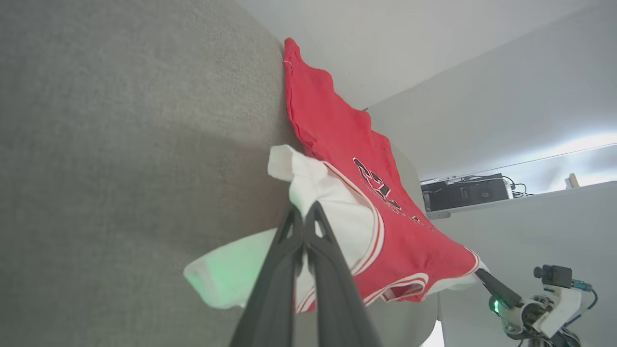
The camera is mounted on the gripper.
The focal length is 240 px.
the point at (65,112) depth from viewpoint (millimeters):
155
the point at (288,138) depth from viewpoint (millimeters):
310
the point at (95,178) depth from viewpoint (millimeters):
158
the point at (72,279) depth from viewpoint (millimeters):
138
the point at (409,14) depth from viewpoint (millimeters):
466
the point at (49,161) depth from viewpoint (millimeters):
143
